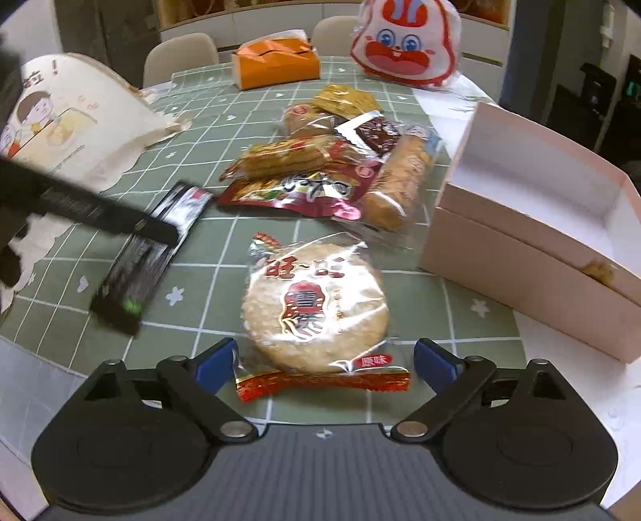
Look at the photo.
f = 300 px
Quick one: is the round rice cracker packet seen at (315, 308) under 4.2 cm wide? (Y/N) N
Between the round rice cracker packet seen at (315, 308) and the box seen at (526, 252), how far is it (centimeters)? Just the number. 12.0
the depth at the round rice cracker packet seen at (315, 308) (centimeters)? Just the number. 13.2
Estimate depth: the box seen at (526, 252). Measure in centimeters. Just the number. 13.9
